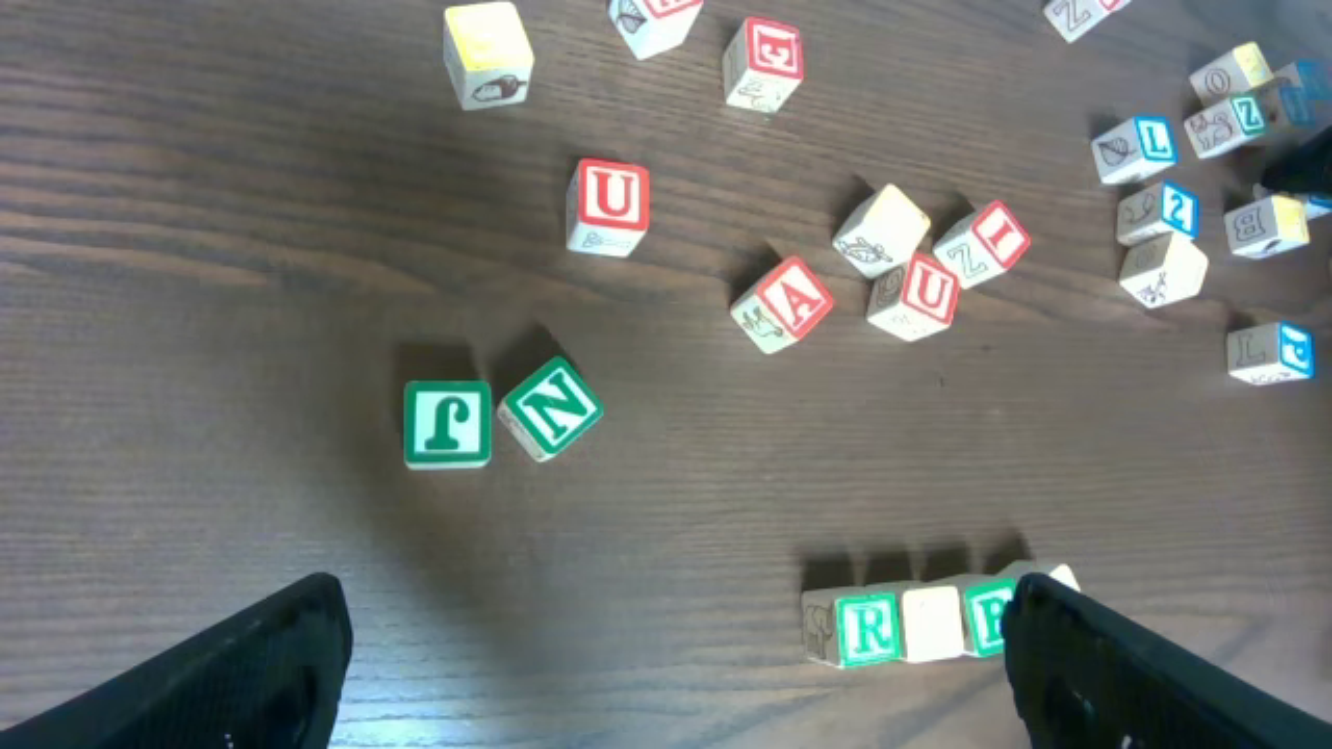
- Tearing strips off a print of this image starting at its bottom, which of the red-lettered cube at (608, 200) or the numbered cube at (446, 419) is torn away first?
= the numbered cube
- Would 'it's to the left of the numbered cube at (446, 419)' be a correct hint for locating the block at (881, 236) in this photo?
= no
- In a NumPy image array indexed as img[row, col] with row 0 at the top, is the row index of the numbered cube at (446, 419) larger than that of the block at (881, 236)?
= yes
- Suppose the image is cut down the middle and the two halves trade places. Would the block at (881, 236) then sit in the right-hand half?
= no
